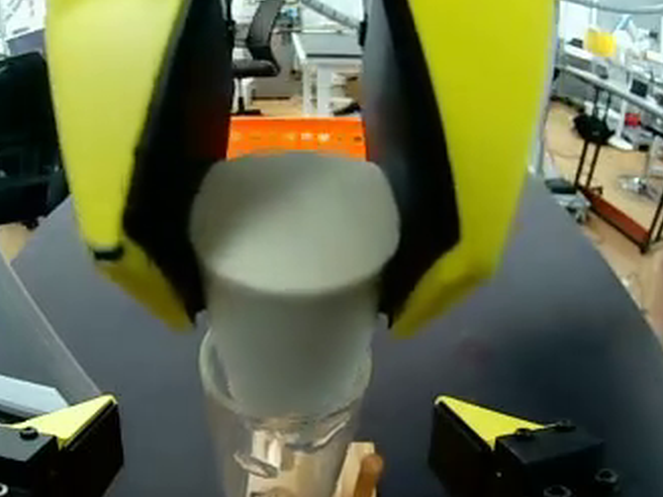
Query: How distant is the spot at (502,164) from the spot at (132,43), in cm? Leave out the unit.
Result: 6.8
Query: How far does the spot at (502,491) lie from the point of view of this shot, in cm? Leave out the unit.
Result: 6.8
Query: I'm trying to figure out how much farther back the spot at (552,124) is than the spot at (607,192). Any idea, in cm? Leave out the unit.
Result: 117.9
Query: Pick the farther one: the spot at (138,334) or the spot at (502,164).
Result: spot at (138,334)
Query: In this image, which is closer: the spot at (566,134) or the spot at (132,43)?
Result: spot at (132,43)
Query: What's the as-the-crow-flies distance from the spot at (552,124) to the spot at (138,334), in cm? Leave out the unit.
Result: 428.9
Query: dist the spot at (566,134) to the spot at (502,491), in cm? Leave out the unit.
Result: 419.9
